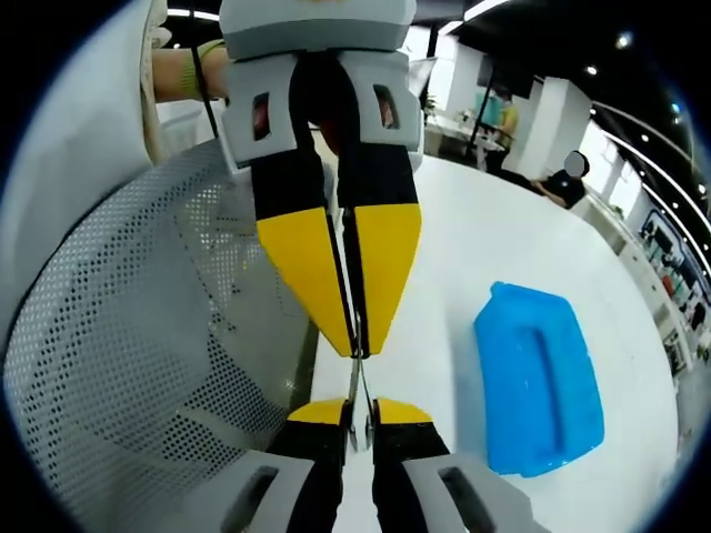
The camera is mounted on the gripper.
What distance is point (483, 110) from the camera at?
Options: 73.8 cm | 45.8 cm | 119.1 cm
119.1 cm
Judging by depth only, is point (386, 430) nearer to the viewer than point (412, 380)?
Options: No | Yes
Yes
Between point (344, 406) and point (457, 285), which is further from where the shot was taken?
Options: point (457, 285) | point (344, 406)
point (457, 285)
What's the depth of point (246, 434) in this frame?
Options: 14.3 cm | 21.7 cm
14.3 cm
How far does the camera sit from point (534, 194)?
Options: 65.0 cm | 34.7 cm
65.0 cm
